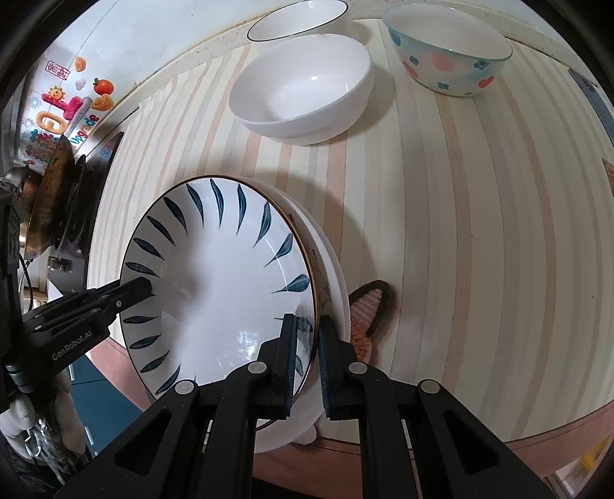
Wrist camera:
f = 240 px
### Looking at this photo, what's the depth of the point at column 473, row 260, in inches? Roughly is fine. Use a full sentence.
In camera coordinates, the point at column 473, row 260 has a depth of 5 inches.

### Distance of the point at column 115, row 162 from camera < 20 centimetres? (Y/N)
N

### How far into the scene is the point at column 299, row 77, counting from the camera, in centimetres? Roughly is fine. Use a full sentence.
Measured from the camera, the point at column 299, row 77 is 18 centimetres away.

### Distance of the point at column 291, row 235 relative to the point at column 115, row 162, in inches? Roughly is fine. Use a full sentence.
From the point at column 115, row 162 to the point at column 291, row 235 it is 18 inches.

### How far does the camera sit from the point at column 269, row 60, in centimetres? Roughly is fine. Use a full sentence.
The point at column 269, row 60 sits 15 centimetres from the camera.

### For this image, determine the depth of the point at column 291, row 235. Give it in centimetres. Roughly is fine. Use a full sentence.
Along the camera's viewing axis, the point at column 291, row 235 is 14 centimetres out.

